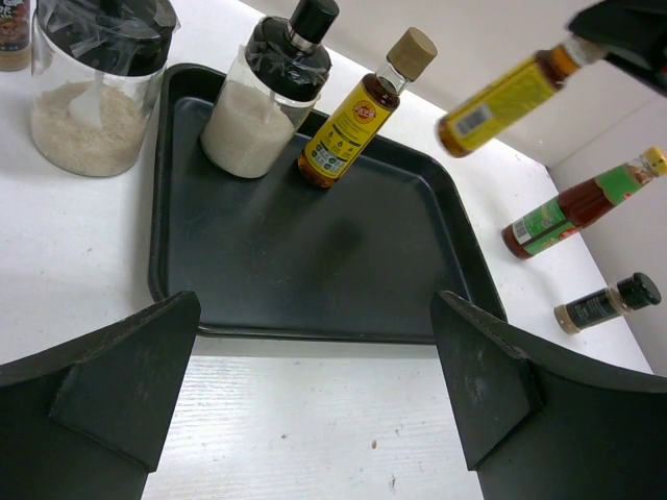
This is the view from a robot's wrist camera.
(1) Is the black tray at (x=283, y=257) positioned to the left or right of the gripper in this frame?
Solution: Left
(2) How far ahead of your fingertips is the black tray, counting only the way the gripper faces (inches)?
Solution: 4.8 inches
